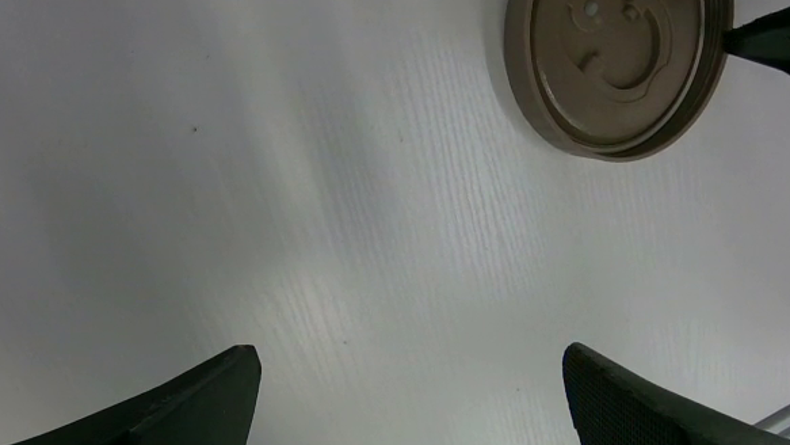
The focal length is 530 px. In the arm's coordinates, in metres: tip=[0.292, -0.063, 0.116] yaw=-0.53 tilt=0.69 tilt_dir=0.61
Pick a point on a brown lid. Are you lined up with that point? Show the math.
Brown lid: pixel (614, 50)
Going straight down, the gripper lands at: (336, 280)
Gap right in the picture ≈ 0.138 m
Gap up in the picture ≈ 0.103 m
Picture right, in the arm's axes = (cos(yaw), sin(yaw)) = (cos(-0.53), sin(-0.53)) = (0.863, -0.506)
Picture up, in the arm's axes = (-sin(yaw), cos(yaw)) = (0.506, 0.863)
Move = gap right · picture right + gap up · picture up = 0.138 · (0.863, -0.506) + 0.103 · (0.506, 0.863) = (0.171, 0.019) m
New position = tip + move = (0.292, -0.063) + (0.171, 0.019) = (0.463, -0.044) m
Length of the move = √(0.171² + 0.019²) = 0.172 m
Lined up (within 0.02 m)? 0.172 ≥ 0.02, so no
